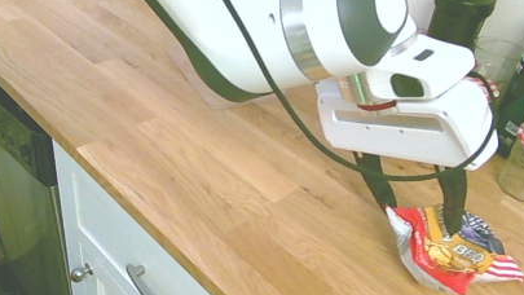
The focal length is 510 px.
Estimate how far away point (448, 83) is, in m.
0.433
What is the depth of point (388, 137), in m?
0.524
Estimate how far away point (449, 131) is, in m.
0.456
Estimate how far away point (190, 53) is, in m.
0.436
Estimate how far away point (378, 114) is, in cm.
52.2
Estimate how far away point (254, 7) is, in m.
0.406
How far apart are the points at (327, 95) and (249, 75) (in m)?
0.169
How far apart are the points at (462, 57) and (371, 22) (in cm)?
12.5
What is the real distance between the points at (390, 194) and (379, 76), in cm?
18.8
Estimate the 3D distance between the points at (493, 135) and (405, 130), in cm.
7.7
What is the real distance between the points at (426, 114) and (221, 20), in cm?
20.8
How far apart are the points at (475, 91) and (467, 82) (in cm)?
1.1
